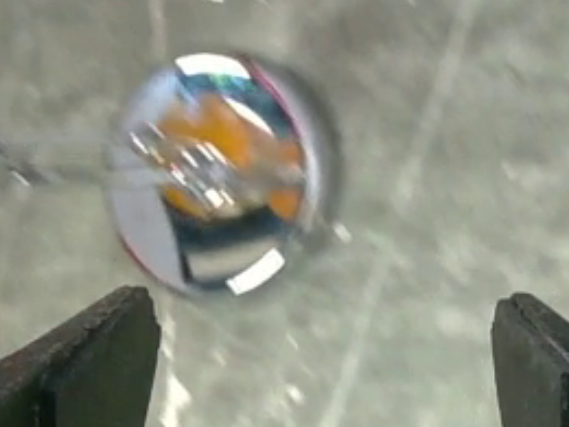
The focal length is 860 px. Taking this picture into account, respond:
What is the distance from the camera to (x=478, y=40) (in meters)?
0.434

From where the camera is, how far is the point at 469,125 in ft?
1.430

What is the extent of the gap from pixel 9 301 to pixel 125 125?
0.149 metres

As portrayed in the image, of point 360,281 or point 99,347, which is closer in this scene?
point 99,347

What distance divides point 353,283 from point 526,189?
0.107m

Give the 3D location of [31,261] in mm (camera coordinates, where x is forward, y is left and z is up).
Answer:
(575, 163, -31)

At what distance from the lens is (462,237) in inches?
17.21

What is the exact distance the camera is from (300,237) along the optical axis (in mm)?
465

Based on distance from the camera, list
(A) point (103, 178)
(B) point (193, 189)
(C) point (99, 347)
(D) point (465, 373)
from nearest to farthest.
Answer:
1. (C) point (99, 347)
2. (D) point (465, 373)
3. (B) point (193, 189)
4. (A) point (103, 178)

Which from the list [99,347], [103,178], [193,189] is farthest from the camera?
[103,178]

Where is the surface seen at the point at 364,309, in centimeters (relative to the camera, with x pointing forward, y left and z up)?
(46.3, -4.4, -5.2)

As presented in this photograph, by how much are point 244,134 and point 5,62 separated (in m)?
0.205

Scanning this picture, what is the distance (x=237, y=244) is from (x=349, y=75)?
111 millimetres

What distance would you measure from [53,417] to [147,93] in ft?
1.427

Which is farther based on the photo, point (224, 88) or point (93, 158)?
point (93, 158)

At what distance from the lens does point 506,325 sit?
134 mm

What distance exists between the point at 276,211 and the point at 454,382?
0.429ft

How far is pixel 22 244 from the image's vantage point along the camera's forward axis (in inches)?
22.78

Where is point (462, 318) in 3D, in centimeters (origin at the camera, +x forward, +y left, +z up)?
(43.7, -9.2, -5.4)

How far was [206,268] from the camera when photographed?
0.492 metres

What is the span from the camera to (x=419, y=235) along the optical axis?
0.449 m

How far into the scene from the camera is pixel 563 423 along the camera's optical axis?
0.100 meters
